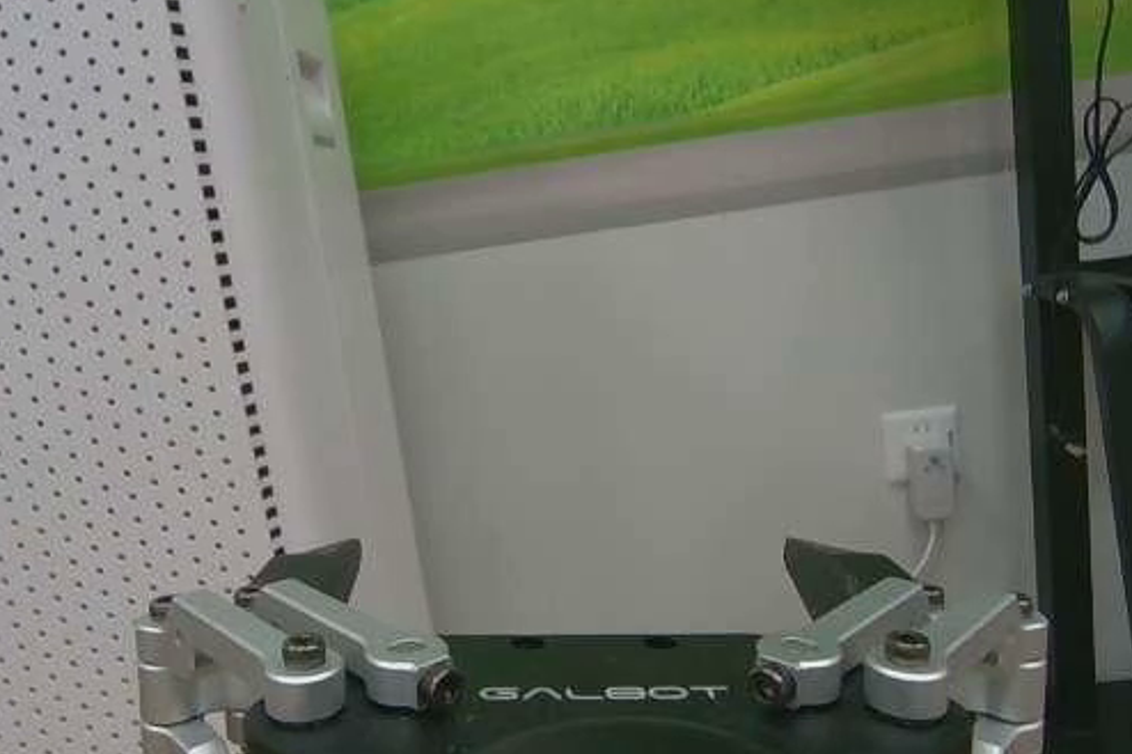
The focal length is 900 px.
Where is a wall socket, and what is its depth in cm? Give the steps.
Position in the image: (908, 427)
Edges: (883, 447), (956, 441)
Span in pixels = √((956 − 883)² + (447 − 441)²) = 73 px
True span ≈ 8.0 cm
Distance = focal length × true span ÷ span in pixels = 900 × 8.0 ÷ 73 = 98.6 cm
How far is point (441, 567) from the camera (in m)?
1.094
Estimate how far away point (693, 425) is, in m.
1.045
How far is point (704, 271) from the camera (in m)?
1.011
